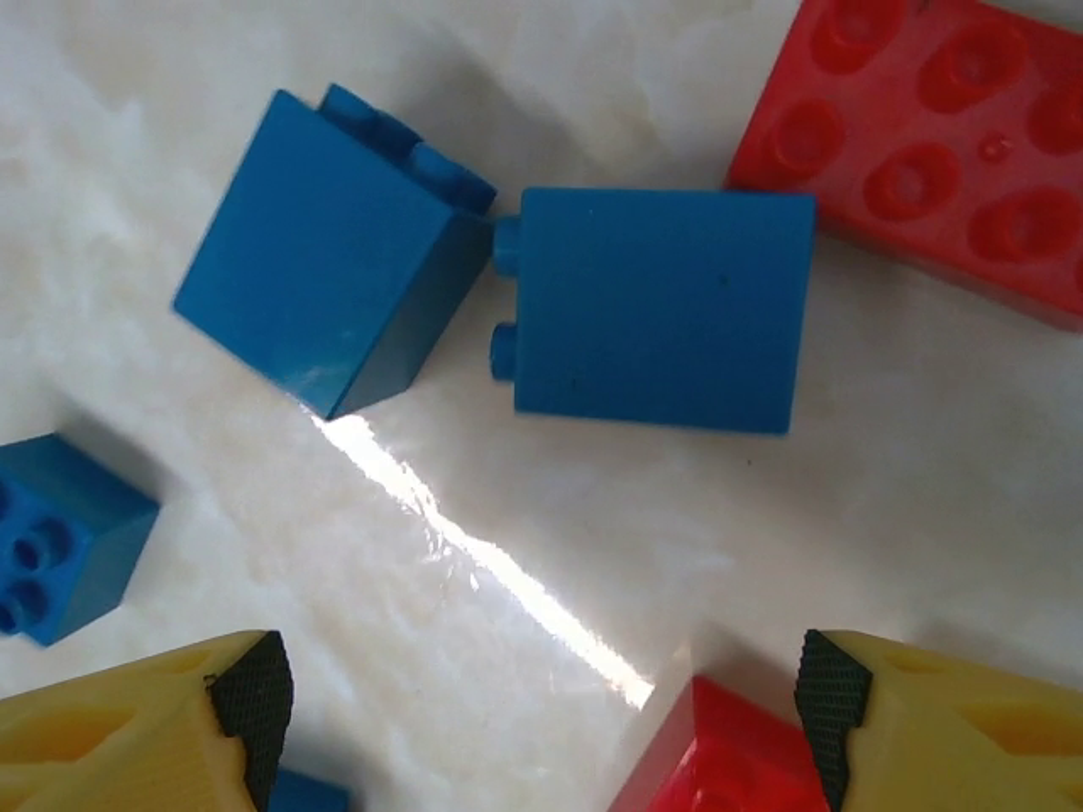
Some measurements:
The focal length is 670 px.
**When the wrist drifts right in the image from above the blue brick seen at 347,244, is it going away from or toward the red lego seen at 926,117?
(A) away from
(B) toward**
(B)

**Suppose the red lego seen at 926,117 is dragged straight away from the blue brick seen at 347,244. Which way does it move in the camera's view, right or left?
(A) left
(B) right**
(B)

